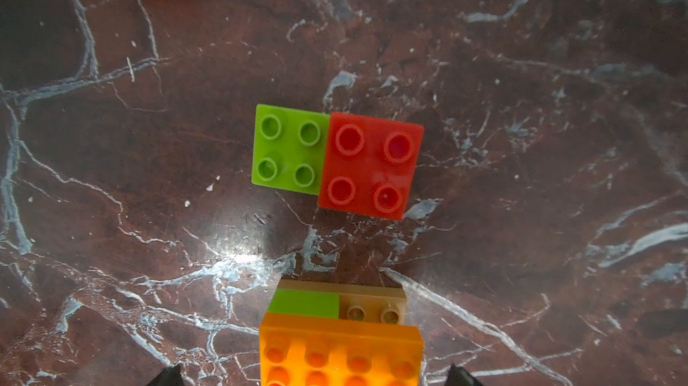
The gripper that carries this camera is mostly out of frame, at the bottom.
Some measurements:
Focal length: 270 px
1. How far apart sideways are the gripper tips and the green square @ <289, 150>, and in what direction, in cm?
Compared with the fingertips, the green square @ <289, 150> sits off to the side by 1.0 centimetres to the left.
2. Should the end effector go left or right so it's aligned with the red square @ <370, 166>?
To grasp the red square @ <370, 166>, the jaws have to slide right.
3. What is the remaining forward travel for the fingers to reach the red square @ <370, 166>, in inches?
The fingertips would come level with the red square @ <370, 166> after a forward move of 1.3 inches.
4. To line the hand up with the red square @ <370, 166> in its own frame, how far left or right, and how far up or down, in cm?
The sideways and vertical offset from the gripper's axis to the red square @ <370, 166> is 2.0 centimetres to the right and 6.3 centimetres up.
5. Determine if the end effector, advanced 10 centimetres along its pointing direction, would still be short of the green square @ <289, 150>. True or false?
False
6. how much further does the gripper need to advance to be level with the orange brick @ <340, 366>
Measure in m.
Along the gripper's pointing direction, the orange brick @ <340, 366> lies ahead of the fingertips by 0.007 metres.
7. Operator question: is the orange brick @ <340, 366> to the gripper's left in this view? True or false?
False
